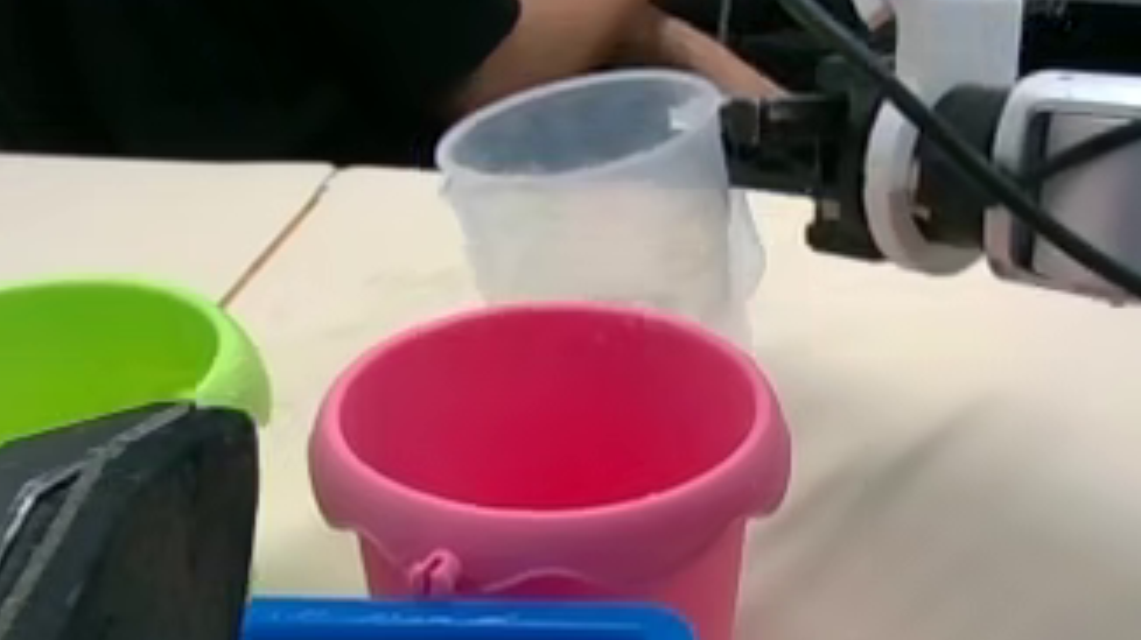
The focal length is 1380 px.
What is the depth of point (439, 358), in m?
0.365
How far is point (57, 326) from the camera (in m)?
0.407
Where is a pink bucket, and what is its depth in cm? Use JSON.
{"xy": [523, 452], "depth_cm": 39.0}
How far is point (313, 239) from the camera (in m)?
0.646
